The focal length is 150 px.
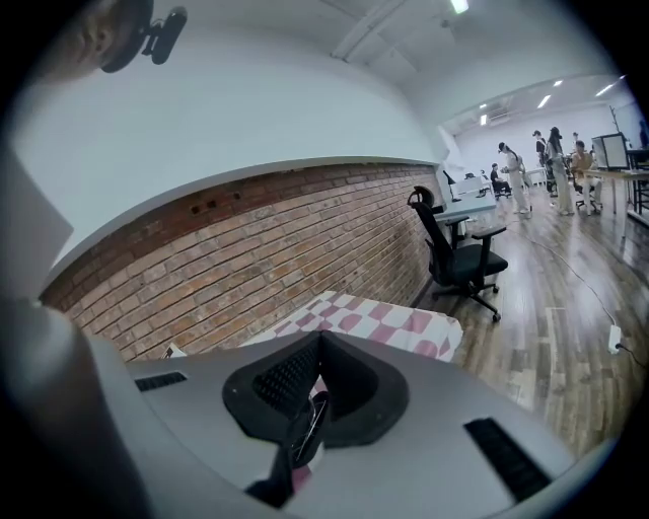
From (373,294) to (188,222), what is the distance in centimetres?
113.8

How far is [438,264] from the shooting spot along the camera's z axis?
1.021m

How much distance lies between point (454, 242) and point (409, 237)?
0.485 m

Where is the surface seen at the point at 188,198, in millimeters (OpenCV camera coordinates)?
(-585, -253, 501)

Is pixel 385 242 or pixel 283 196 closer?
pixel 283 196

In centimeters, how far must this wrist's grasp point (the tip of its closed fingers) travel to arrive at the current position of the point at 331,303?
58.4

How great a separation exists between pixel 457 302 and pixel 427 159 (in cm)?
180.3

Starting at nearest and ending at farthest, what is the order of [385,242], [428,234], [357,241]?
[357,241]
[385,242]
[428,234]

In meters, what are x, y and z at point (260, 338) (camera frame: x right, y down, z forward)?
(-0.288, 0.358, 0.603)

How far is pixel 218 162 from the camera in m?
0.461

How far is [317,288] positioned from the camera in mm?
811

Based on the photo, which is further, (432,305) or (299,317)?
(432,305)

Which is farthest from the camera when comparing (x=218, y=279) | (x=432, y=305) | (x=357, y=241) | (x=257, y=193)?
(x=432, y=305)

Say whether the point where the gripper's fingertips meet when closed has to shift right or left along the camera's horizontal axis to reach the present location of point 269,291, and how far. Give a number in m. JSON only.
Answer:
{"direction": "left", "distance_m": 0.252}

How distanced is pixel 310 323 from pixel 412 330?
37.1 cm

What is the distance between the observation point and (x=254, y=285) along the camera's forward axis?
0.643m

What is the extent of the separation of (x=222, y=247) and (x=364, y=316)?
2.057ft

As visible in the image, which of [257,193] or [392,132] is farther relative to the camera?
[392,132]

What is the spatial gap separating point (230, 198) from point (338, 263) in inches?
25.75

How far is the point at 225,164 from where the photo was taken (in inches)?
18.74

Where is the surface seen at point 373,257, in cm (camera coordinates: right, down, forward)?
(34.5, 0.5, 106.2)

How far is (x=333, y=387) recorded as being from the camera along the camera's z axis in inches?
3.38

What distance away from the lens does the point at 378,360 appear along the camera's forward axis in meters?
0.068

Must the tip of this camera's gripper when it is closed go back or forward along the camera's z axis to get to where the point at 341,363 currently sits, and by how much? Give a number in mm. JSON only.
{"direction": "back", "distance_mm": 26}

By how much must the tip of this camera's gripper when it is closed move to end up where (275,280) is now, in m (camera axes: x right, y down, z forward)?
(-0.227, 0.055, 0.589)

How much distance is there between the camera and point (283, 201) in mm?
738

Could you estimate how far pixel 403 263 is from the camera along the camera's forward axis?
127.6cm
